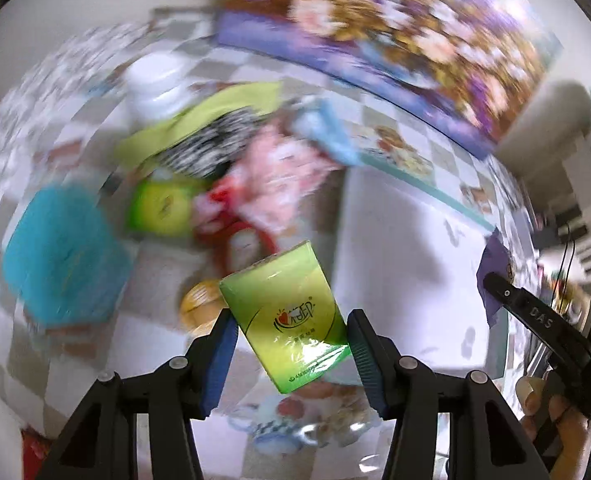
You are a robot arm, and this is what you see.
Prompt: From this vantage point, how far off is the green tissue pack at column 285, row 315? Use millimeters. No need to be exact.
Response: 105mm

Prompt: Is the camera more than 100mm away from the checkered tablecloth at column 168, row 272? (yes/no)
Response: yes

Prompt: Is it the white bottle at column 156, row 87 or the surface at column 301, row 302 that's farther from the camera?
Response: the white bottle at column 156, row 87

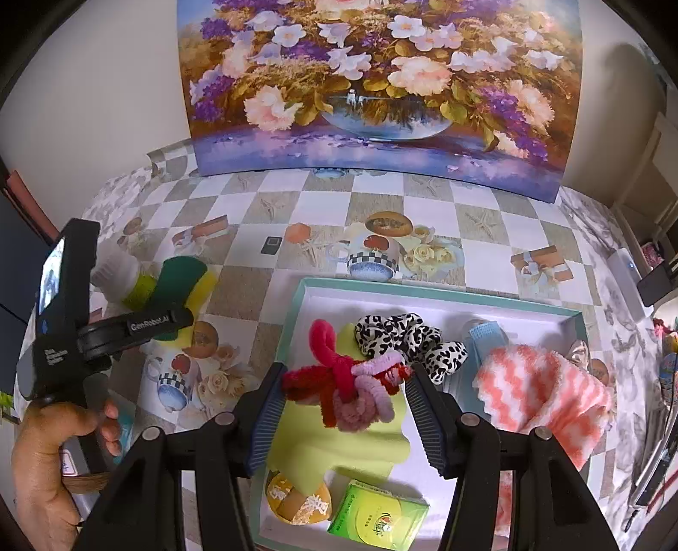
Prompt: From this vantage point, how far off is the leopard-print scrunchie at column 408, row 340? Use millimeters. No need to be exact.
Response: 188mm

Prompt: Is the camera more than 250mm away from the green tea packet at column 378, row 515? (yes/no)
Response: no

Prompt: Is it the yellow underside at column 203, row 288 or the lime sheet at column 340, row 442 that's farther from the camera?
Response: the yellow underside

